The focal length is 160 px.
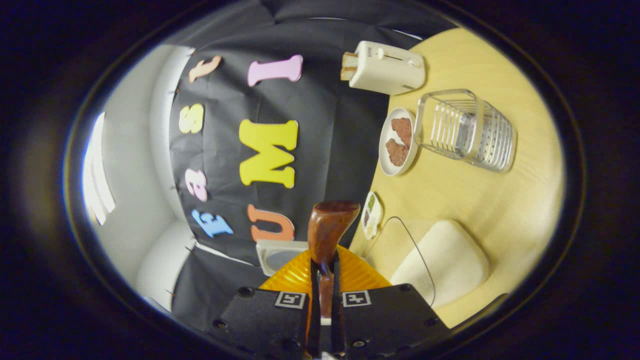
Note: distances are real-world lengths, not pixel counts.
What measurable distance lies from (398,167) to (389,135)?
142 mm

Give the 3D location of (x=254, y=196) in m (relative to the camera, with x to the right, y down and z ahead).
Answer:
(-0.360, 0.081, 0.807)

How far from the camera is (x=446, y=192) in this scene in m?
0.213

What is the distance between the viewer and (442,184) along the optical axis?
0.226 meters

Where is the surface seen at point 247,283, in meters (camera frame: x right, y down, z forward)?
(-0.494, 0.760, 0.793)

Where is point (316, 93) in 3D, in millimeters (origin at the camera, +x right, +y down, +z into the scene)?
(-22, -434, 586)

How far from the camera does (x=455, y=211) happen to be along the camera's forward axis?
0.182 m

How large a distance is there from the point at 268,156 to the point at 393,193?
0.573 meters

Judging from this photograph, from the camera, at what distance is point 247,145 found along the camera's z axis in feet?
2.324

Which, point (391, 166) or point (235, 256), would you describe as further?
point (235, 256)

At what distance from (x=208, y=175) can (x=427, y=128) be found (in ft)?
3.388

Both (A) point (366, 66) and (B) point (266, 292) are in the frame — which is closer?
(B) point (266, 292)

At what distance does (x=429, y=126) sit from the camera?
0.860 feet

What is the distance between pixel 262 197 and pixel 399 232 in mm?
689

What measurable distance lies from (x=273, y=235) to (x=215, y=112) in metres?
0.866

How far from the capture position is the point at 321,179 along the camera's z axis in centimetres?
74.6

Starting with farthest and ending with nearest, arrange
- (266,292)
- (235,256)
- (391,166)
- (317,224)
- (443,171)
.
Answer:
(235,256) → (391,166) → (443,171) → (317,224) → (266,292)

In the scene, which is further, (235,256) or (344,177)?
(235,256)

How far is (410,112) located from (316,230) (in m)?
0.390

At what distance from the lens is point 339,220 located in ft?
0.308

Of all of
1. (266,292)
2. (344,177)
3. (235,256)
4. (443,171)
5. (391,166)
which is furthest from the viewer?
(235,256)

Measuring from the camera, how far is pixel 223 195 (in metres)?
0.816

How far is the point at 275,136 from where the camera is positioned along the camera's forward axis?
26.91 inches
